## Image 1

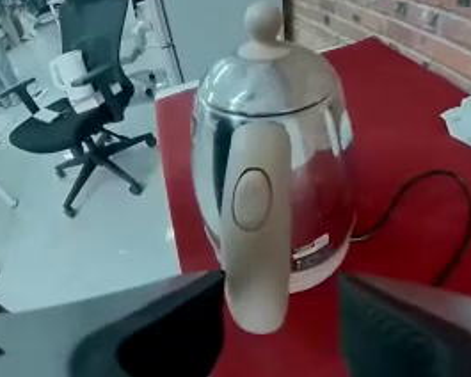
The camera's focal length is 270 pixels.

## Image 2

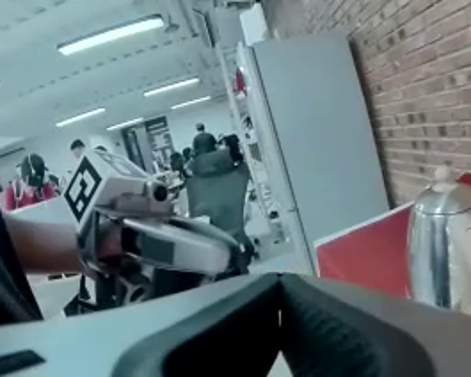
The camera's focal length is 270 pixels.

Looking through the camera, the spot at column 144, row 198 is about 280mm away.
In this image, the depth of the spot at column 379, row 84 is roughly 1135mm.
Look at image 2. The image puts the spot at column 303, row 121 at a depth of 1234mm.
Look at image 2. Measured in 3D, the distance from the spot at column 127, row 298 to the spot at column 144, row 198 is 101mm.
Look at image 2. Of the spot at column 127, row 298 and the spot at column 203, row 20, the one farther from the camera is the spot at column 203, row 20.
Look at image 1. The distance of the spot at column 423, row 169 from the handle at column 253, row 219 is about 331mm.
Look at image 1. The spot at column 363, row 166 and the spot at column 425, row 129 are 154mm apart.
